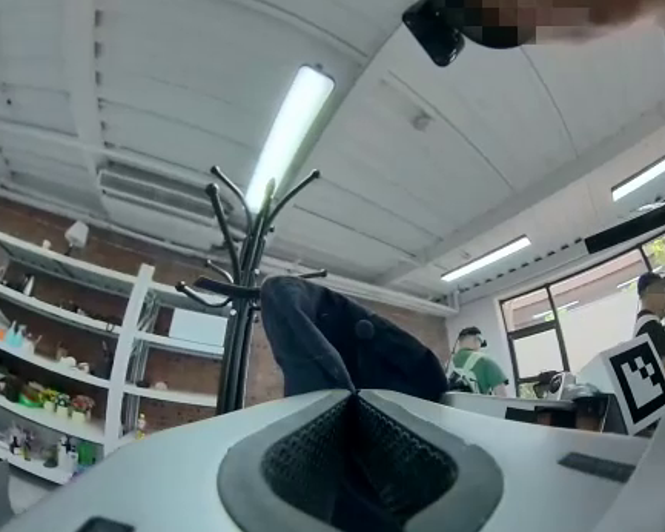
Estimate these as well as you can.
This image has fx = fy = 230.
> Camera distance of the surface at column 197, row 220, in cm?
218.8 centimeters
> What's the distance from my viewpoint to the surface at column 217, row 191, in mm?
379 millimeters
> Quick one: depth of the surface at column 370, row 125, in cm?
157.6 centimeters
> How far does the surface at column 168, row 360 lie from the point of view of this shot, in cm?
200.2 centimeters
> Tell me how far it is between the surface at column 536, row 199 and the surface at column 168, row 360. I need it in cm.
398.6 centimeters
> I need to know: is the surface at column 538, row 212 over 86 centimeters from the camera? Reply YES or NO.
YES
